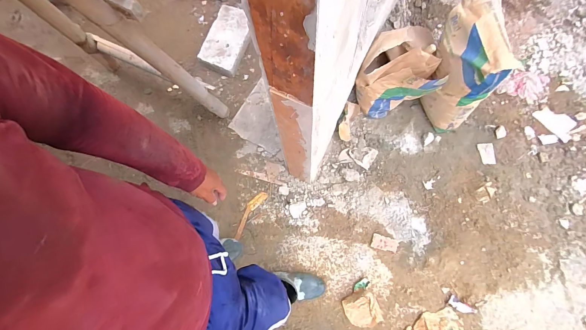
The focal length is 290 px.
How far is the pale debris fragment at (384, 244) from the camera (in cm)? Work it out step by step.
Opposite edges: (371, 239), (397, 247)
True size: about 11.9 cm
Size in the image = sqrt((397 - 371)^2 + (247 - 239)^2) = 27 px
Distance = focal length * true size / size in the image = 290 * 11.9 / 27 = 127.8 cm
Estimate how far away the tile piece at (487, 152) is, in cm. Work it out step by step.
Opposite edges: (484, 143), (488, 164)
True size: about 10.7 cm
Size in the image = sqrt((488 - 484)^2 + (164 - 143)^2) = 21 px
Distance = focal length * true size / size in the image = 290 * 10.7 / 21 = 147.8 cm
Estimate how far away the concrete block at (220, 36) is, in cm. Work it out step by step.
Opposite edges: (241, 9), (213, 69)
True size: about 35.1 cm
Size in the image = sqrt((241 - 213)^2 + (69 - 9)^2) = 66 px
Distance = focal length * true size / size in the image = 290 * 35.1 / 66 = 154.2 cm
